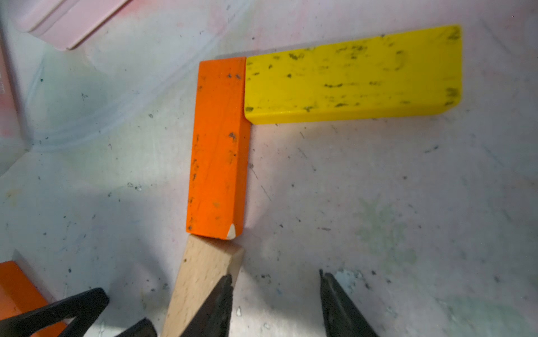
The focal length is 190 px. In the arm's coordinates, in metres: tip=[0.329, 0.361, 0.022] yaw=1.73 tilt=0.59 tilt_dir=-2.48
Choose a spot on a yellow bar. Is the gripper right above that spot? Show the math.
Yellow bar: at (352, 76)
Where the gripper would land: (277, 276)
Gap right in the picture ≈ 0.038 m
Gap up in the picture ≈ 0.089 m
Picture right, in the arm's axes = (cos(yaw), sin(yaw)) = (cos(1.73), sin(1.73)) = (-0.159, 0.987)
Picture up, in the arm's axes = (-sin(yaw), cos(yaw)) = (-0.987, -0.159)
Move = gap right × picture right + gap up × picture up = 0.038 × (-0.159, 0.987) + 0.089 × (-0.987, -0.159) = (-0.094, 0.023) m
New position = tip + move = (0.329, 0.361) + (-0.094, 0.023) = (0.235, 0.384) m
Distance to move = √((-0.094)² + 0.023²) = 0.097 m
Lined up (within 0.02 m)? 0.097 ≥ 0.02, so no
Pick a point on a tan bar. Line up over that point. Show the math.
Tan bar: at (201, 280)
Where the gripper would land: (277, 276)
Gap right in the picture ≈ -0.037 m
Gap up in the picture ≈ -0.001 m
Picture right, in the arm's axes = (cos(yaw), sin(yaw)) = (cos(1.73), sin(1.73)) = (-0.159, 0.987)
Picture up, in the arm's axes = (-sin(yaw), cos(yaw)) = (-0.987, -0.159)
Move = gap right × picture right + gap up × picture up = -0.037 × (-0.159, 0.987) + (-0.001) × (-0.987, -0.159) = (0.007, -0.036) m
New position = tip + move = (0.329, 0.361) + (0.007, -0.036) = (0.336, 0.325) m
Distance to move = √(0.007² + (-0.036)²) = 0.037 m
Lined up already (within 0.02 m)? 0.037 ≥ 0.02, so no
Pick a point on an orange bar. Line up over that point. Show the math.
Orange bar: at (218, 146)
Where the gripper would land: (277, 276)
Gap right in the picture ≈ -0.027 m
Gap up in the picture ≈ 0.064 m
Picture right, in the arm's axes = (cos(yaw), sin(yaw)) = (cos(1.73), sin(1.73)) = (-0.159, 0.987)
Picture up, in the arm's axes = (-sin(yaw), cos(yaw)) = (-0.987, -0.159)
Move = gap right × picture right + gap up × picture up = -0.027 × (-0.159, 0.987) + 0.064 × (-0.987, -0.159) = (-0.059, -0.037) m
New position = tip + move = (0.329, 0.361) + (-0.059, -0.037) = (0.270, 0.324) m
Distance to move = √((-0.059)² + (-0.037)²) = 0.070 m
Lined up already (within 0.02 m)? 0.070 ≥ 0.02, so no
